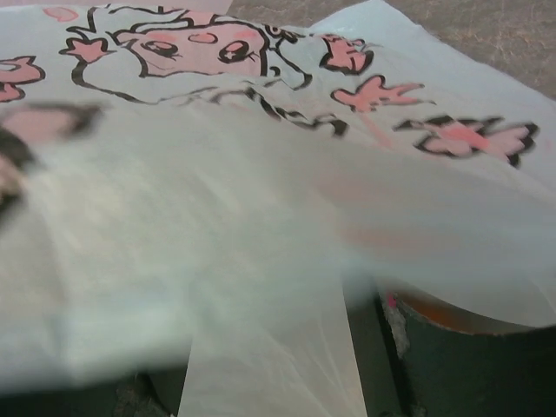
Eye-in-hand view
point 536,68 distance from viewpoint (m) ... 0.216
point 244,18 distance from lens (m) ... 0.450
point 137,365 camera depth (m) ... 0.080
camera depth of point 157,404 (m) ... 0.092
